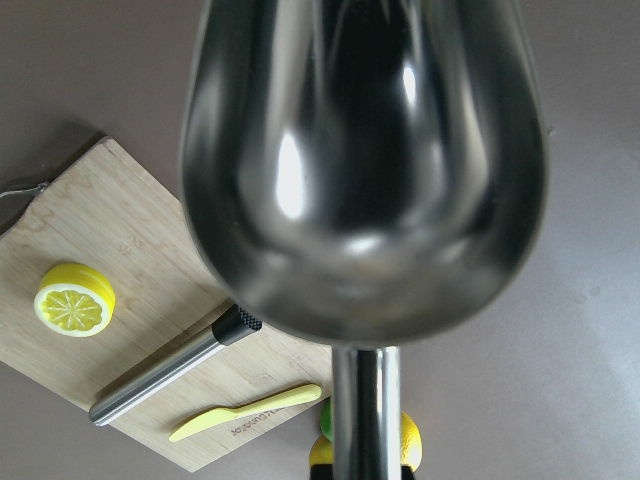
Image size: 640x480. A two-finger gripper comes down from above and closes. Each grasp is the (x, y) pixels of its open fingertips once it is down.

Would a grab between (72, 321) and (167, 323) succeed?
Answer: No

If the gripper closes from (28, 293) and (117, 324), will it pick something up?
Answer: Yes

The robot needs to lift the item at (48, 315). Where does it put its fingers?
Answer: [[28, 276], [125, 316]]

